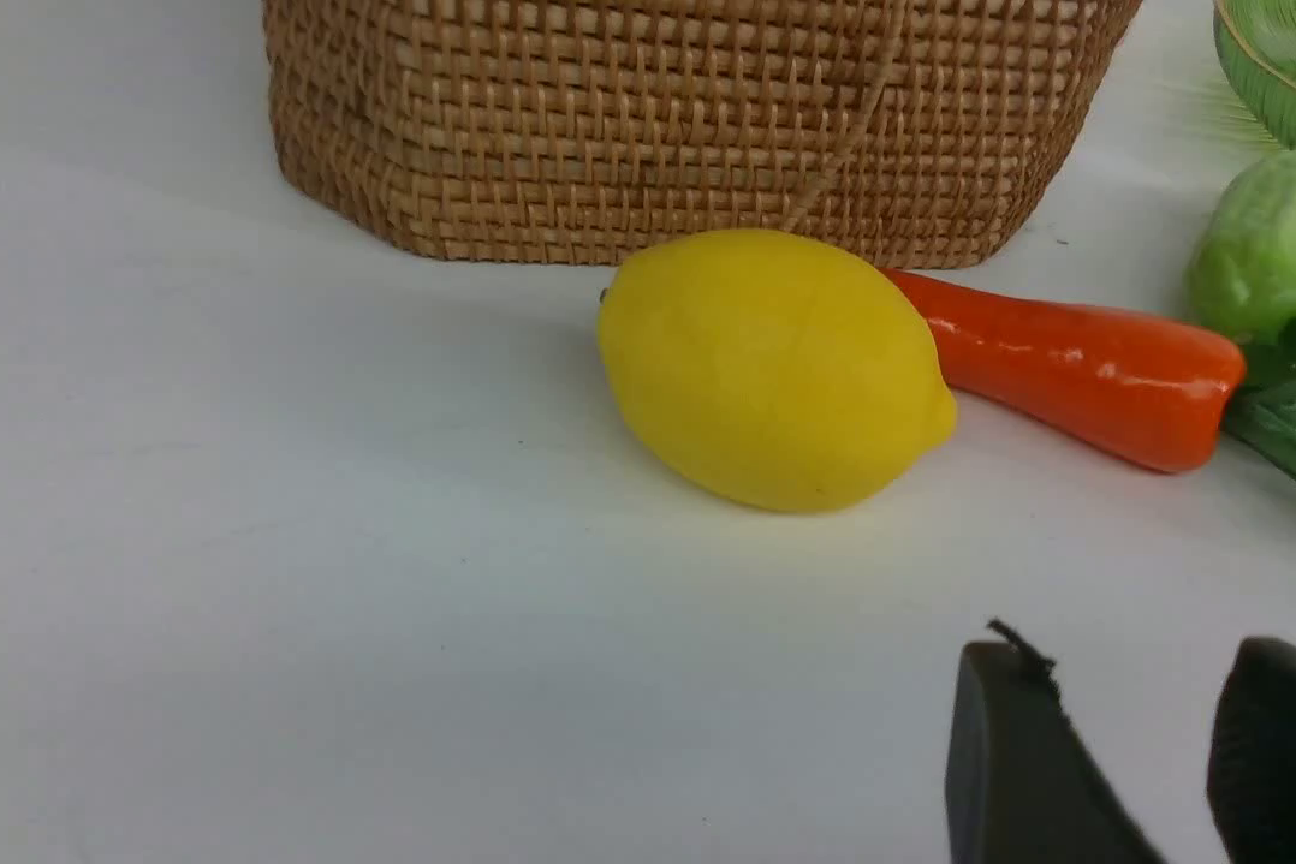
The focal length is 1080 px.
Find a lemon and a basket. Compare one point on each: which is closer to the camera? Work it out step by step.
Lemon: at (773, 365), depth ~ 23.9 cm
Basket: at (654, 118), depth ~ 29.3 cm
Comparison: 23.9 < 29.3
Closer to the camera: lemon
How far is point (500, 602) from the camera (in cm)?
24.2
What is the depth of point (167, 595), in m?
0.224
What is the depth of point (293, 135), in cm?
31.8
